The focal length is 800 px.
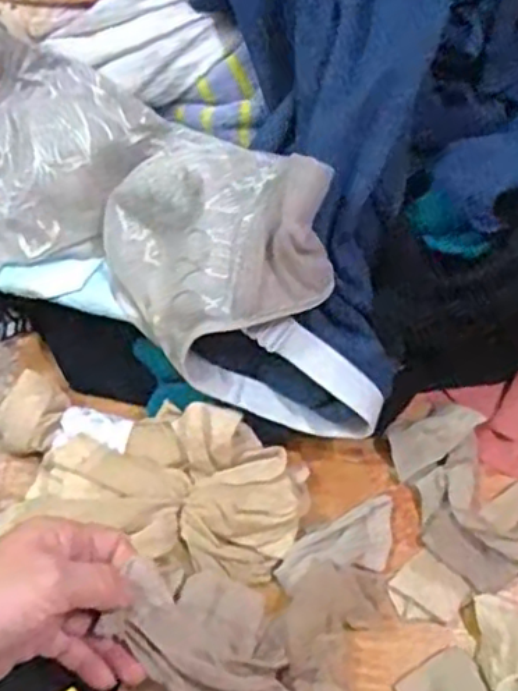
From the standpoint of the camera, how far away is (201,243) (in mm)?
533

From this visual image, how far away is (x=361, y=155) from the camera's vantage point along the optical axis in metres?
0.512

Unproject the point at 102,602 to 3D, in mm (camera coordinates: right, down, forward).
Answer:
(-79, 132, 429)

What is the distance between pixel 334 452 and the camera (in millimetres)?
643

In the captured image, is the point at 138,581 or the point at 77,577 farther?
the point at 138,581

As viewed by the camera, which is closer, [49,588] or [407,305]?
[49,588]

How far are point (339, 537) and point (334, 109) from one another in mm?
303

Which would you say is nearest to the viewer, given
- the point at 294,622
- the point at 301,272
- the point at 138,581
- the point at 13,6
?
the point at 138,581

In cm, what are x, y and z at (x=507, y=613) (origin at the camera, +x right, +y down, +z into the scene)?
(17.7, 18.9, 56.0)

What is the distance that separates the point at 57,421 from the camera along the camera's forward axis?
61.4 cm

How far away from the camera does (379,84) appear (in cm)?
51.0

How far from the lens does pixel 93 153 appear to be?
588 mm

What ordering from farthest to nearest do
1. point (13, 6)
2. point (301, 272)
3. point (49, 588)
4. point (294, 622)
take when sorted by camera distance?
1. point (13, 6)
2. point (294, 622)
3. point (301, 272)
4. point (49, 588)

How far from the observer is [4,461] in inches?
25.44

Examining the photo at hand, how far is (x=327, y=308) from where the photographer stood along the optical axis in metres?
0.556

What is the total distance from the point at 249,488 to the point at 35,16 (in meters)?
0.403

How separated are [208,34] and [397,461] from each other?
35.6cm

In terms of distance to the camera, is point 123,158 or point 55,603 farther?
point 123,158

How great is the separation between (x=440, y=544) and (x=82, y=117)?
1.350 feet

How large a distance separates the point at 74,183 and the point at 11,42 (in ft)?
0.382

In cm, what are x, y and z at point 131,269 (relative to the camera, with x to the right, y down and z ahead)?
(-9.3, -5.8, 60.0)

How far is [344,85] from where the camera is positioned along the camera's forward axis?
1.714 feet

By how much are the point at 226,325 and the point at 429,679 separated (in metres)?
0.284
